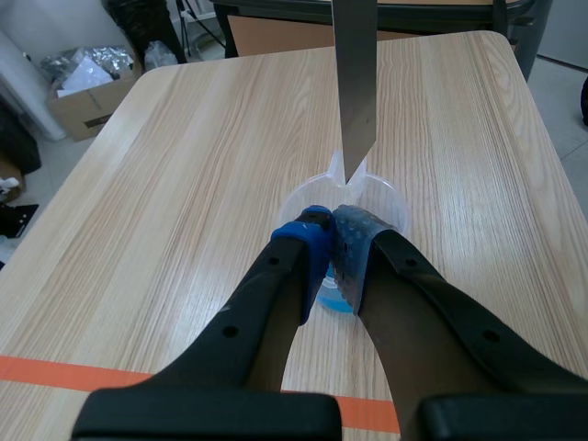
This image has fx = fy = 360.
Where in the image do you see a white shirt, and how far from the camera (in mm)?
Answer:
Not visible.
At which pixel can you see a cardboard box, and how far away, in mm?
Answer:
(93, 102), 1894 mm
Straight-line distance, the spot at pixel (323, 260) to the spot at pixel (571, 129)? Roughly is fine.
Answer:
1585 mm.
